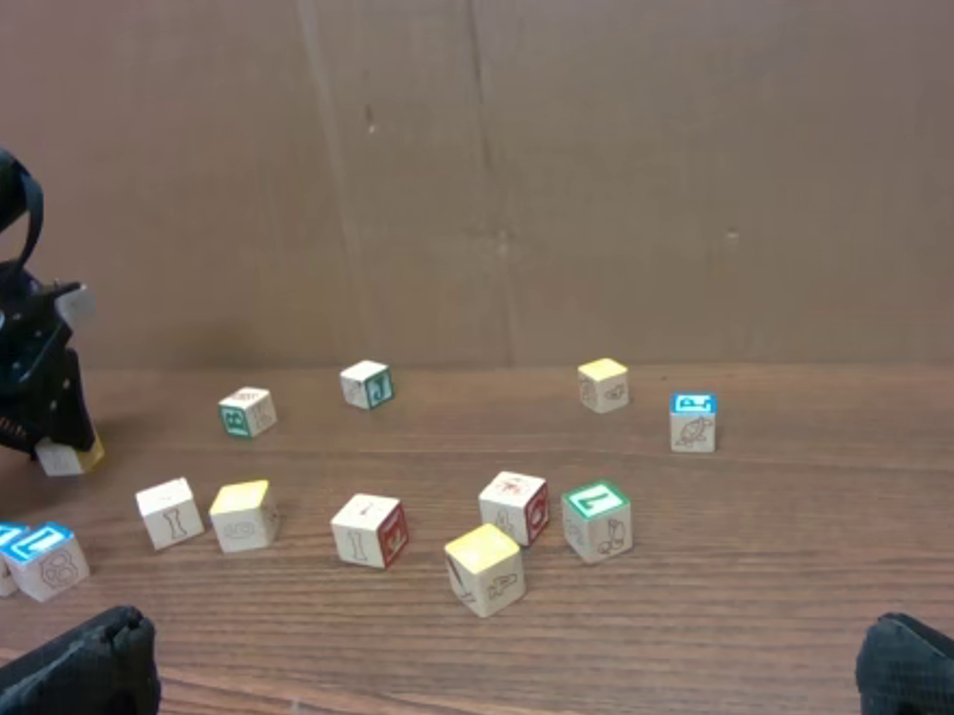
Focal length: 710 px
Which of the blue-faced cube @ (692,405) or the wooden cube @ (483,553) has the larger y coordinate if y increases downward in the image?
A: the wooden cube
B: the blue-faced cube
-> A
If a plate must go to the right of both the blue-faced cube @ (692,405) and the wooden cube @ (483,553) in the image, which one must it go beside, the blue-faced cube @ (692,405) or the wooden cube @ (483,553)?
A: the blue-faced cube
B: the wooden cube
-> A
If the robot grabbed at the view's centre and missed the blue-faced cube @ (692,405), on which side of the blue-faced cube @ (692,405) did that attempt land, left or right?
A: left
B: right
-> A
Would the wooden cube @ (483,553) have a smaller row number than the blue-faced cube @ (692,405) in an image array where row 0 is the top?
A: yes
B: no
-> B
